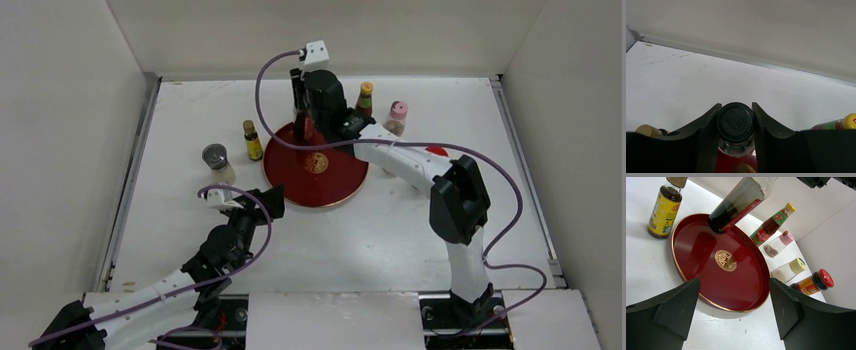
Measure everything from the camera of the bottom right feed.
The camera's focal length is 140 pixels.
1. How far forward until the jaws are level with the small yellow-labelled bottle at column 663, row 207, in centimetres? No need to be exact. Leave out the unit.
15
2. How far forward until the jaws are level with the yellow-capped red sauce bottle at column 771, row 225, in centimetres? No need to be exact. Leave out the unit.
31
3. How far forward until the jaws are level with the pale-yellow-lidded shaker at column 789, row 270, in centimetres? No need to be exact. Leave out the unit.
20
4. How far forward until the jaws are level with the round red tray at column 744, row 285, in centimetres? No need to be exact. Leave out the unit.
12
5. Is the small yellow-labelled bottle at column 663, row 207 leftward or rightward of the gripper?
left
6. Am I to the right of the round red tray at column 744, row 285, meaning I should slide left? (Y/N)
N.
